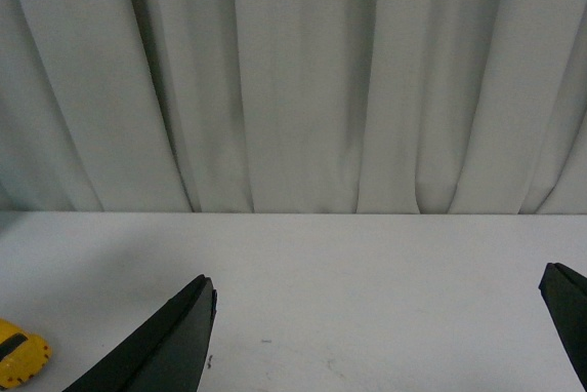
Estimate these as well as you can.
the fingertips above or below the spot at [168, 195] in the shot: below
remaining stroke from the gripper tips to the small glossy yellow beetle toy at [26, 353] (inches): 6.2
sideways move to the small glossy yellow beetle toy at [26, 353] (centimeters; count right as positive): -27.5
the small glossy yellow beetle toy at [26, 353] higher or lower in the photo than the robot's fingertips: lower
